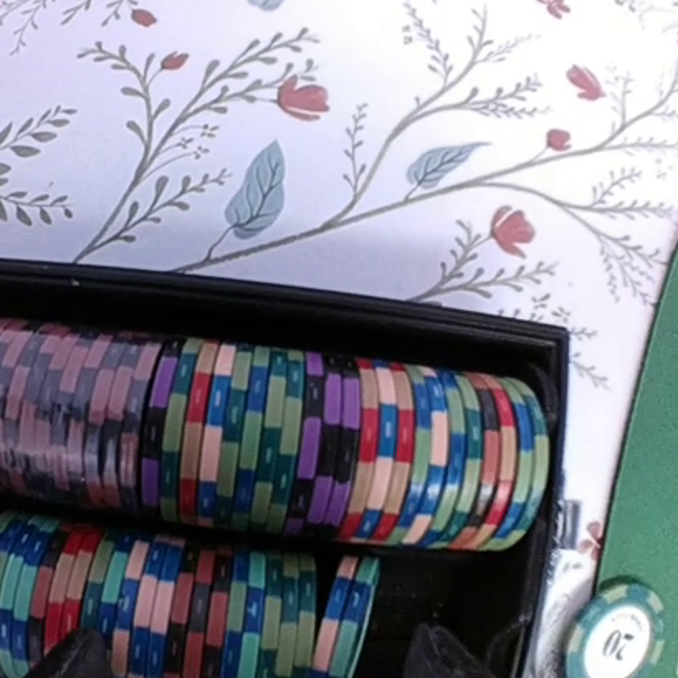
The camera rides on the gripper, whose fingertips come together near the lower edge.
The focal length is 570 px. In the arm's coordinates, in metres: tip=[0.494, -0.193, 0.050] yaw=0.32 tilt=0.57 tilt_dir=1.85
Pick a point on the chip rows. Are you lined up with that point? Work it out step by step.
Chip rows: at (148, 430)
Where the gripper would land: (257, 651)
Gap right in the picture ≈ -0.020 m
Gap up in the picture ≈ 0.041 m
Picture right, in the arm's axes = (cos(yaw), sin(yaw)) = (cos(0.32), sin(0.32)) = (0.949, 0.315)
Picture up, in the arm's axes = (-sin(yaw), cos(yaw)) = (-0.315, 0.949)
Move = gap right * picture right + gap up * picture up = -0.020 * (0.949, 0.315) + 0.041 * (-0.315, 0.949) = (-0.032, 0.033) m
Goal = tip + move = (0.494, -0.193) + (-0.032, 0.033) = (0.462, -0.160) m
Length of the move = sqrt((-0.032)^2 + 0.033^2) = 0.046 m
Lined up (within 0.02 m)? 0.046 >= 0.02, so no
